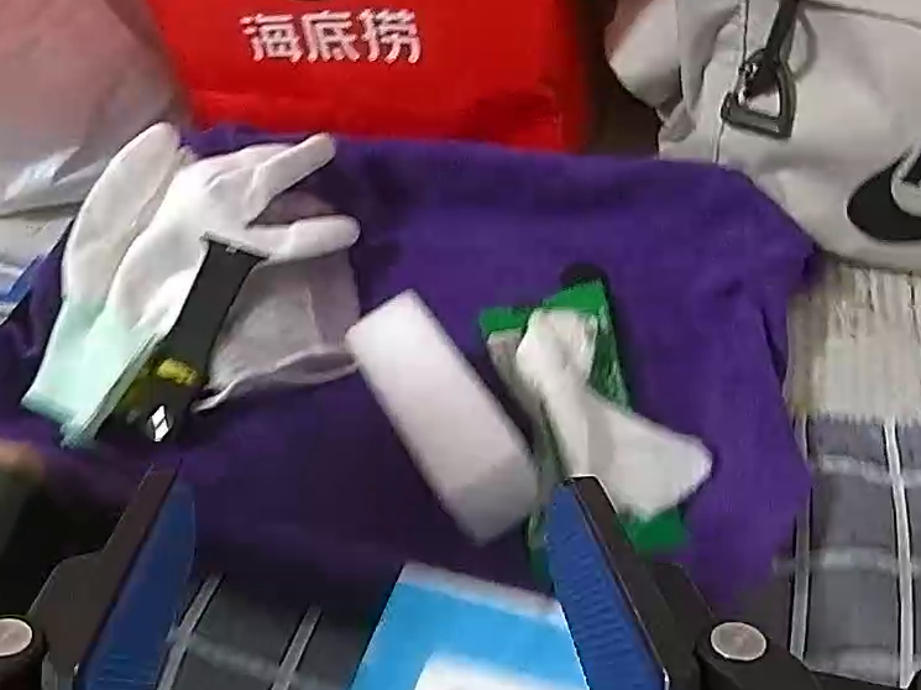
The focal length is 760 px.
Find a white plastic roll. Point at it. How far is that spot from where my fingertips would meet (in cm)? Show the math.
Where the fingertips would meet: pixel (378, 506), depth ≈ 12.9 cm
White plastic roll: pixel (455, 428), depth ≈ 23.5 cm
Forward = object depth - fingertip depth = 23.5 - 12.9 = 10.6 cm
Right of the fingertips ≈ 2.5 cm
Down from the fingertips ≈ 0.5 cm
Distance = sqrt(forward^2 + right^2 + down^2) = sqrt(10.6^2 + 2.5^2 + 0.5^2) = 10.9 cm
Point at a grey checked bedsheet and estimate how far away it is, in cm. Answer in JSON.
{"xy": [909, 539], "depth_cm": 21.4}
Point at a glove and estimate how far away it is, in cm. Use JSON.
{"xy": [215, 199], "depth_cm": 33.1}
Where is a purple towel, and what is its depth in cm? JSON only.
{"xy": [310, 495], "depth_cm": 28.3}
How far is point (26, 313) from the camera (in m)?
0.347
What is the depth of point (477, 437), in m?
0.230
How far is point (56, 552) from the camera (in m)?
0.256
